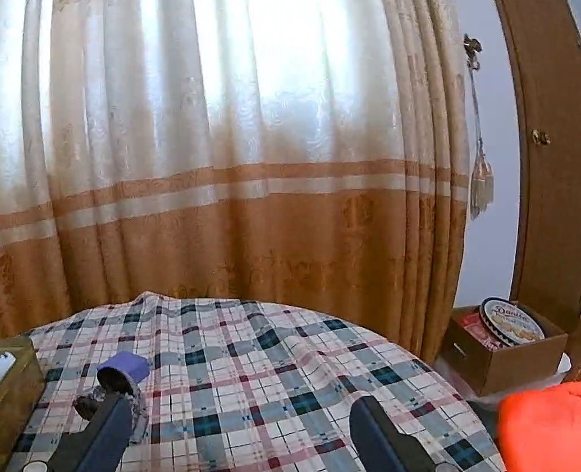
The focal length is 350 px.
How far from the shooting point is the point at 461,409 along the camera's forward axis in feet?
0.742

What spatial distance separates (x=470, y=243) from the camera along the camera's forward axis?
1.042 metres

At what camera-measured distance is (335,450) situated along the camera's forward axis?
0.202 m

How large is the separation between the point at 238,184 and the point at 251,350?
377 millimetres

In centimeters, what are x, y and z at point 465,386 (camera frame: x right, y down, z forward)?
(50.2, 38.4, 80.5)

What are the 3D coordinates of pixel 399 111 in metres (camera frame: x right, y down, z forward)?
(0.243, -0.281, 0.703)

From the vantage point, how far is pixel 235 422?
0.236 m

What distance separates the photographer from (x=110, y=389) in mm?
230

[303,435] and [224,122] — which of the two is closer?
[303,435]

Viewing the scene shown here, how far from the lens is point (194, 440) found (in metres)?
0.214

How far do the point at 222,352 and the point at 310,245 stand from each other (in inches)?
17.75

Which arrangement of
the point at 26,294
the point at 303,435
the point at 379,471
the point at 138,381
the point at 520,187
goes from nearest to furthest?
the point at 379,471
the point at 303,435
the point at 138,381
the point at 26,294
the point at 520,187

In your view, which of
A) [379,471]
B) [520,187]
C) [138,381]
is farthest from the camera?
[520,187]

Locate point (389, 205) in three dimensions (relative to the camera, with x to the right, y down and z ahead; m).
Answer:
(0.222, -0.075, 0.756)

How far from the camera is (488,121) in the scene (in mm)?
986

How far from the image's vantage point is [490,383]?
0.747 m

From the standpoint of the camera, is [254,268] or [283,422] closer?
[283,422]

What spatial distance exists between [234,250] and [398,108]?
472 mm

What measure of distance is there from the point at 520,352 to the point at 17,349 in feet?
3.463

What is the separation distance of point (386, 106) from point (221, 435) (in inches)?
27.67

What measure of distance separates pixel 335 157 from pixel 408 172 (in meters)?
0.164

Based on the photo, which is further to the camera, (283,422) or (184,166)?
(184,166)

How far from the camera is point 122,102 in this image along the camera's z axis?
1.766 feet
